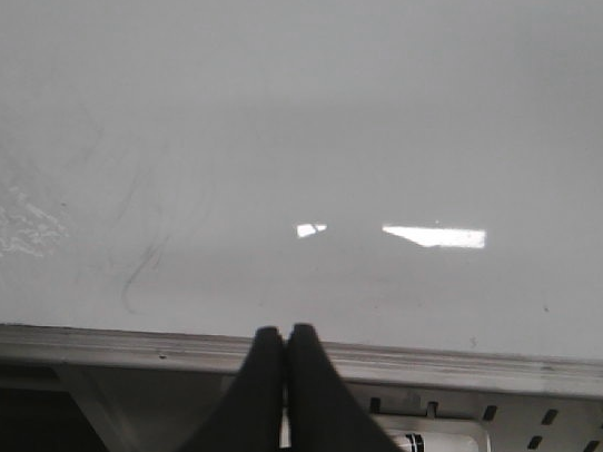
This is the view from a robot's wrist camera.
A string stretched from the spot at (178, 432) to the spot at (135, 82) would measure 0.30 m.
Looking at the spot at (107, 415) and the spot at (135, 82), what sits nearer the lens is the spot at (135, 82).
Of the spot at (178, 432) and the spot at (545, 369), the camera is closer to the spot at (545, 369).
The distance between the lens and the spot at (377, 206) is 0.27 m.
The range from the camera to the spot at (447, 125) is 0.26 m.
In camera coordinates, the spot at (17, 89) has a depth of 0.29 m.
A string stretched from the spot at (545, 369) to the spot at (107, 415) would measure 0.33 m.
